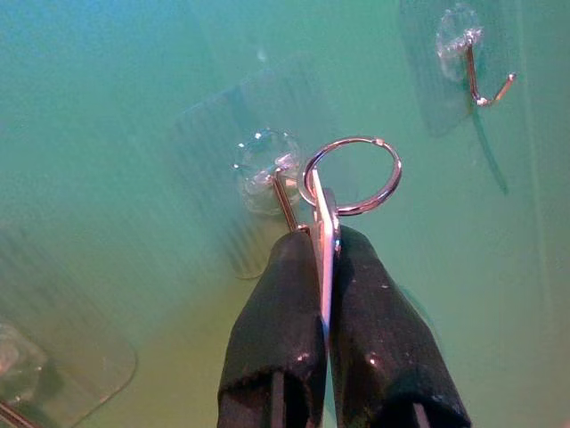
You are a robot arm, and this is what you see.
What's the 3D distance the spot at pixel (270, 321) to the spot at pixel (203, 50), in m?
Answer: about 0.072 m
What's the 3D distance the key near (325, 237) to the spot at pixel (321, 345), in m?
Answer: about 0.024 m
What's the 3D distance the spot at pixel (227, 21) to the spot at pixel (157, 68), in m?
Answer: about 0.023 m
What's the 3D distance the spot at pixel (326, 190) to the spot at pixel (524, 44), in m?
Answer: about 0.134 m
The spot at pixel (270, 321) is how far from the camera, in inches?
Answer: about 2.6 in
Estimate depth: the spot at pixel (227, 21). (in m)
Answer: about 0.097 m
